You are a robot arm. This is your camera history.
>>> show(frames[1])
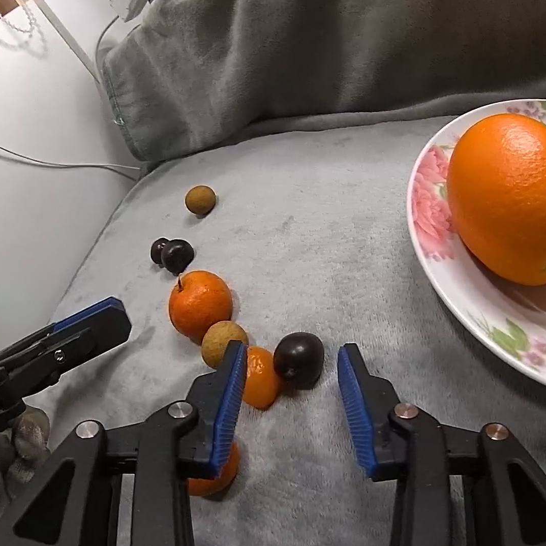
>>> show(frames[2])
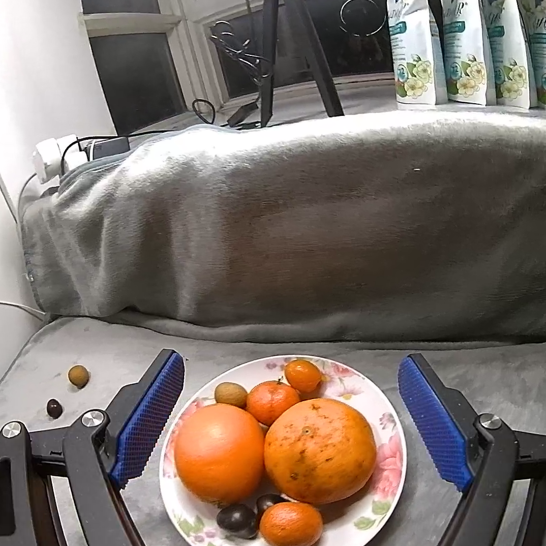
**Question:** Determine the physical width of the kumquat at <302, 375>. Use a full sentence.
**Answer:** From the image, the width of the kumquat at <302, 375> is estimated at 32 millimeters.

